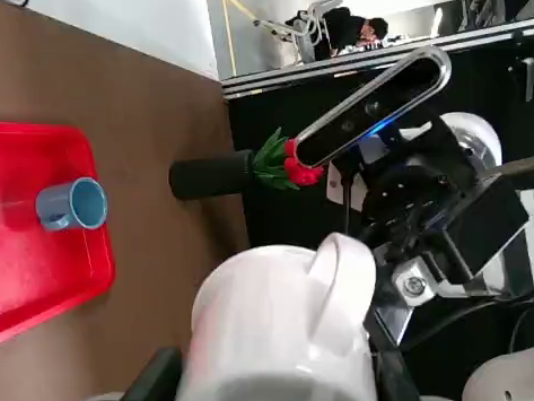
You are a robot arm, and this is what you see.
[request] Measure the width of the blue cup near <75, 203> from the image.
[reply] 66 mm
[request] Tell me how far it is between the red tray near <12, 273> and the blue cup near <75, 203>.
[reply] 125 mm
